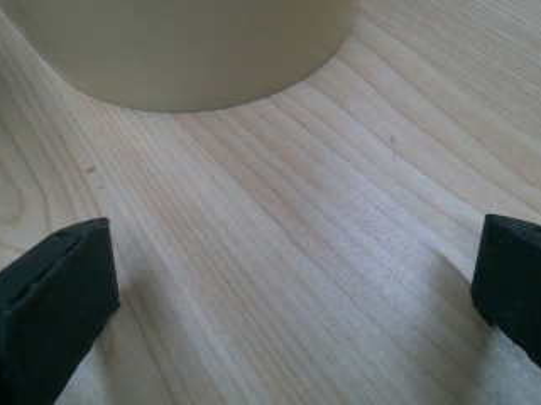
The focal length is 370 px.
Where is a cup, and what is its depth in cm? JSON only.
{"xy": [158, 54], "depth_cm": 10.0}
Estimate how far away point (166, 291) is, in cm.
9.6
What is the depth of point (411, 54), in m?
0.135
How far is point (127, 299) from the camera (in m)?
0.095
